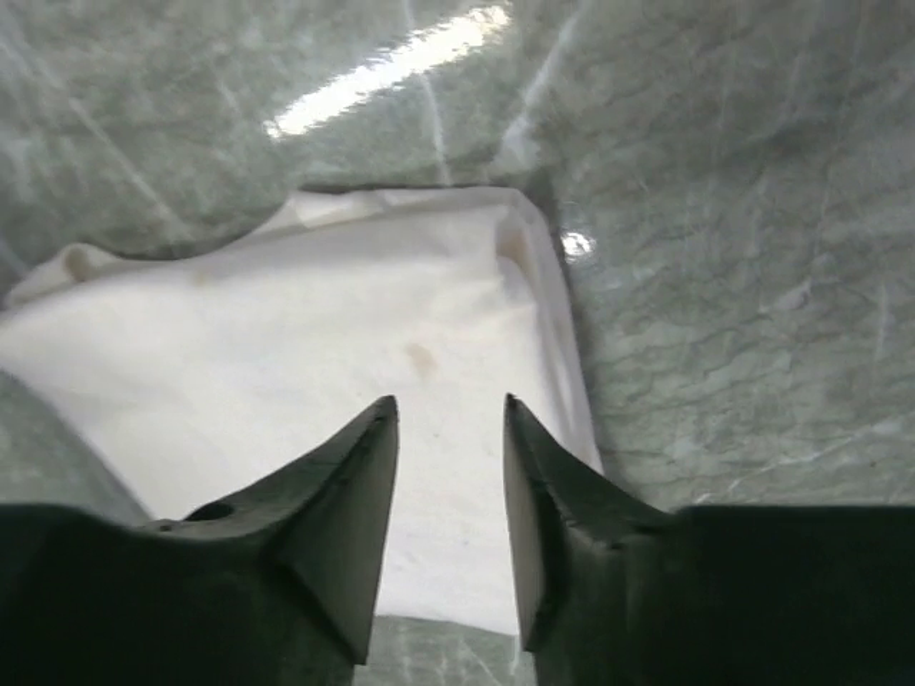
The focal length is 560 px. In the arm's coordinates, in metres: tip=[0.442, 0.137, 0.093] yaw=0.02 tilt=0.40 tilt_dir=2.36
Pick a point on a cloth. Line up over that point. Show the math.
Cloth: pixel (205, 370)
Going straight down, the gripper lands at: (496, 315)
Offset right in the picture ≈ -0.130 m
Offset up in the picture ≈ -0.048 m
Picture right, in the arm's axes = (cos(yaw), sin(yaw)) = (cos(0.02), sin(0.02)) = (1.000, 0.020)
Picture up, in the arm's axes = (-sin(yaw), cos(yaw)) = (-0.020, 1.000)
Move = offset right × picture right + offset up × picture up = -0.130 × (1.000, 0.020) + (-0.048) × (-0.020, 1.000) = (-0.129, -0.051) m
Goal = tip + move = (0.442, 0.137) + (-0.129, -0.051) = (0.313, 0.086) m
Length of the move = √((-0.129)² + (-0.051)²) = 0.139 m
Already lined up (within 0.02 m)? 0.139 ≥ 0.02, so no
